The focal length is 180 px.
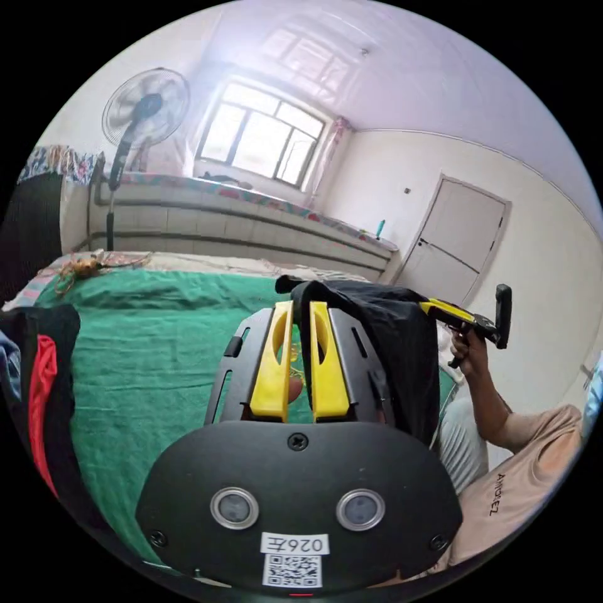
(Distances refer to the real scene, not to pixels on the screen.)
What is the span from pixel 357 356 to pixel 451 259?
255.3 centimetres

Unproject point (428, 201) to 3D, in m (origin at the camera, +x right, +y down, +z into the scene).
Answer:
(1.773, -1.495, 1.869)

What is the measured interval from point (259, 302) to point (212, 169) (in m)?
3.080

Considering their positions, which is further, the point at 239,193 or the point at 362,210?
the point at 362,210

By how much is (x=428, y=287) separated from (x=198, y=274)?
8.220 ft

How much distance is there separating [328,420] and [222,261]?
2.408ft

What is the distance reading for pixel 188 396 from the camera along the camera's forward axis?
0.716 ft

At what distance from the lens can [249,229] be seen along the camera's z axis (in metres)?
1.200

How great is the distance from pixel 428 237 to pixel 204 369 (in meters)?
2.711

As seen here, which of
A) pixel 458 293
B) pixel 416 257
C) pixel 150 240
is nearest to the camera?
pixel 150 240

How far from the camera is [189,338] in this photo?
30.7 cm

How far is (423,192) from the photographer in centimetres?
189.6

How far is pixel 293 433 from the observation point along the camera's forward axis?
0.049 meters

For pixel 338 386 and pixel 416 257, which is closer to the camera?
pixel 338 386

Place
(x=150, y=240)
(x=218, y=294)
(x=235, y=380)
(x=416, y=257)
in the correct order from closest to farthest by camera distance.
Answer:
1. (x=235, y=380)
2. (x=218, y=294)
3. (x=150, y=240)
4. (x=416, y=257)

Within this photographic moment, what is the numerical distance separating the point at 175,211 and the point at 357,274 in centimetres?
203.4

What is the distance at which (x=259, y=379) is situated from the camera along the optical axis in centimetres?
7.3

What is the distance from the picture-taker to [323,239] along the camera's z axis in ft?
5.227

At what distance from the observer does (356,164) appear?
8.804 feet

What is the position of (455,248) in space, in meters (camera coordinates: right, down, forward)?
(1.927, -0.747, 1.672)

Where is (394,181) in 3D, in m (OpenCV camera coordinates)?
(1.471, -2.040, 2.206)

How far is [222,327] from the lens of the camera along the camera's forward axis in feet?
1.215

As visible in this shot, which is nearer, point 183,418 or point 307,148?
point 183,418
